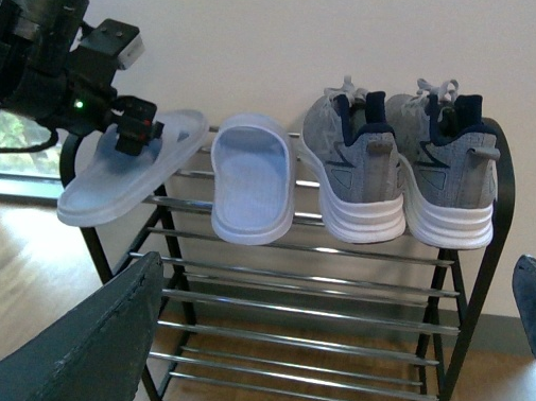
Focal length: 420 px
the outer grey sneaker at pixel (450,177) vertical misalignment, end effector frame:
Down by 0.114 m.
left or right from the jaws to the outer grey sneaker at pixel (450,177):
Right.
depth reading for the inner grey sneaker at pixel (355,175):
0.379 m.
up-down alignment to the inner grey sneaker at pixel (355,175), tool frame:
Down by 0.123 m.
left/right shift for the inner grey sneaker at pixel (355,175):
Right by 0.037 m.
